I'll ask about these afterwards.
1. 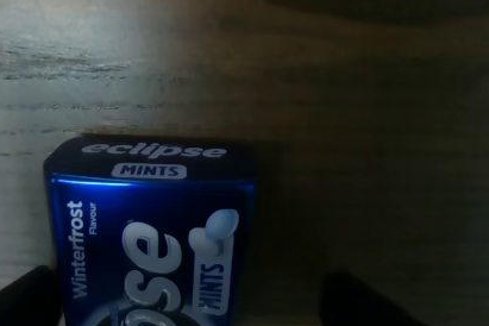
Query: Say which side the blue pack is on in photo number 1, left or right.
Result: left
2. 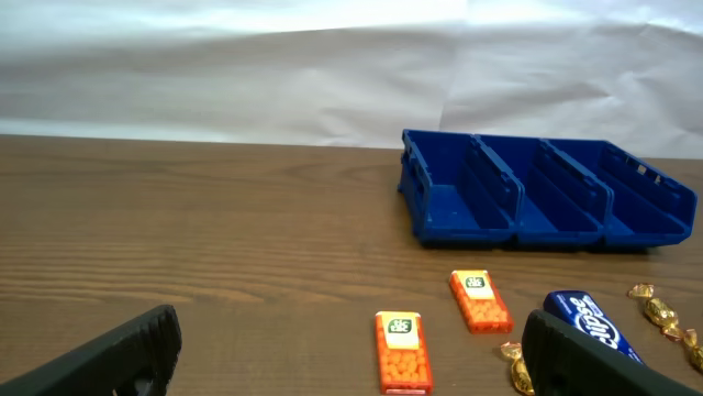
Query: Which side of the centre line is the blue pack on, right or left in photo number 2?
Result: right
